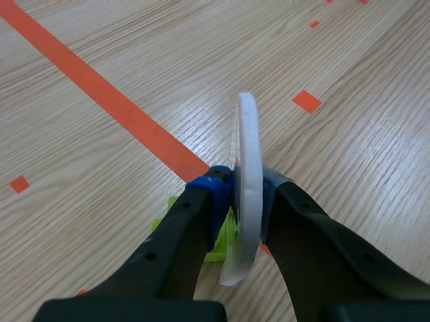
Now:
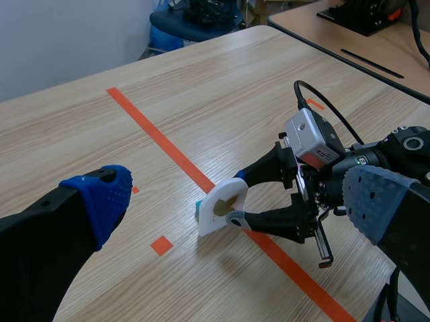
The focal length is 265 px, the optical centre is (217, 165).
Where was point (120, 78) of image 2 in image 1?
out of view
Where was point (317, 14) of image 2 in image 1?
out of view
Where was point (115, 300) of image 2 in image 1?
out of view
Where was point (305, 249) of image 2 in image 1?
hidden
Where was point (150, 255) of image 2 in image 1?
out of view
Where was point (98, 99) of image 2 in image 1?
out of view
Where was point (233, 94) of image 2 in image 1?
out of view
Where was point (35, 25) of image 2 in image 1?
out of view
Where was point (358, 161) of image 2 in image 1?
out of view
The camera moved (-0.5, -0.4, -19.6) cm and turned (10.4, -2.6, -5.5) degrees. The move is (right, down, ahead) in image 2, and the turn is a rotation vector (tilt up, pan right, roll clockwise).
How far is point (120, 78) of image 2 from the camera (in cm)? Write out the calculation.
Match in image 1: out of view, so can't triangulate
Estimated depth ≈ 52.7 cm
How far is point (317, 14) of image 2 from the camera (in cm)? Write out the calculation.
Match in image 1: out of view, so can't triangulate
Estimated depth ≈ 87.1 cm
